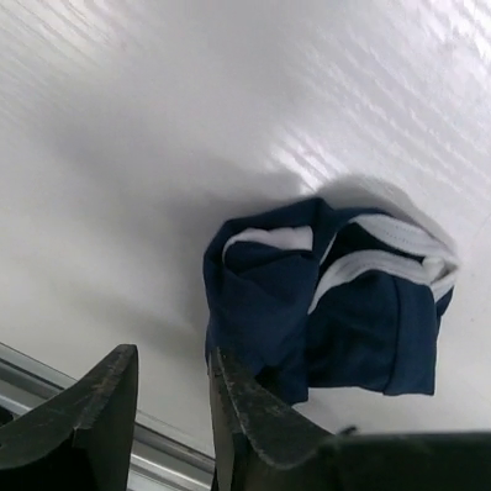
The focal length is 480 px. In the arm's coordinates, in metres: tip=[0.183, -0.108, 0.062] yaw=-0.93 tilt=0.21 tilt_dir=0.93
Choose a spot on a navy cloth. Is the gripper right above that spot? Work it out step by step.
Navy cloth: at (369, 333)
Going straight down, the gripper lands at: (184, 255)
Gap right in the picture ~ 0.074 m
Gap up in the picture ~ -0.026 m
Picture right, in the arm's axes = (cos(yaw), sin(yaw)) = (cos(-0.93), sin(-0.93)) = (0.598, -0.802)
Picture up, in the arm's axes = (-sin(yaw), cos(yaw)) = (0.802, 0.598)
Move = gap right * picture right + gap up * picture up = 0.074 * (0.598, -0.802) + (-0.026) * (0.802, 0.598) = (0.023, -0.075) m
New position = tip + move = (0.183, -0.108) + (0.023, -0.075) = (0.206, -0.183) m
Length of the move = sqrt(0.023**2 + (-0.075)**2) = 0.078 m
Lined up (within 0.02 m)? 0.078 >= 0.02, so no
